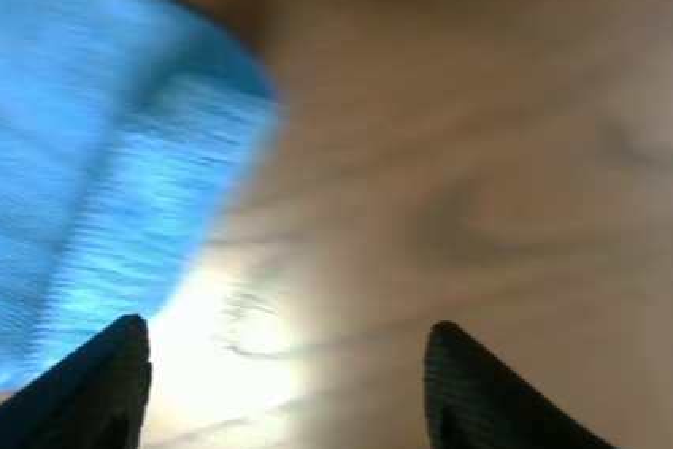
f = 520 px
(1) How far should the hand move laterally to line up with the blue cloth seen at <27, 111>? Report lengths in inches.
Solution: Left: 3.6 inches
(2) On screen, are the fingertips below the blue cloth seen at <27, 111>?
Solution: Yes
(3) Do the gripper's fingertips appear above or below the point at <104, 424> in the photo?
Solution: Above
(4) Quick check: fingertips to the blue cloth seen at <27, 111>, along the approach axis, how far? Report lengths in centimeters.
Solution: 10.0 centimeters
